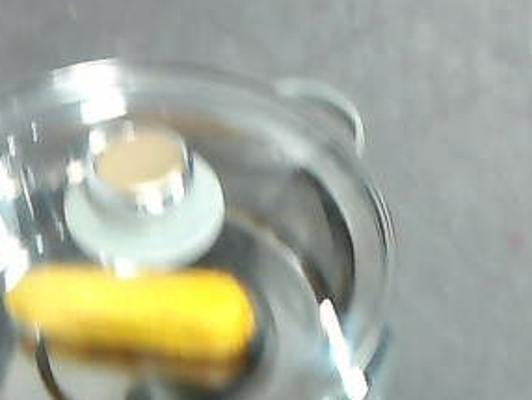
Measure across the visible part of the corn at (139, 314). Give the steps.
Physical span ≈ 13.2 cm
Edge pixels: (7, 309), (253, 319)
Span in the image = √((253 − 7)² + (319 − 309)²) = 246 px
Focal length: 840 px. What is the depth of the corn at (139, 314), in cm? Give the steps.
Depth = focal length × physical span ÷ span in the image = 840 × 13.2 ÷ 246 = 45.1 cm
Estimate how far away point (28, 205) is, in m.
0.454
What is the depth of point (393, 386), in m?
0.529
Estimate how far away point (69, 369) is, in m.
0.477
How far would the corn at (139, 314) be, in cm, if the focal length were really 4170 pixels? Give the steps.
Depth = focal length × physical span ÷ span in the image = 4170 × 13.2 ÷ 246 = 223.8 cm
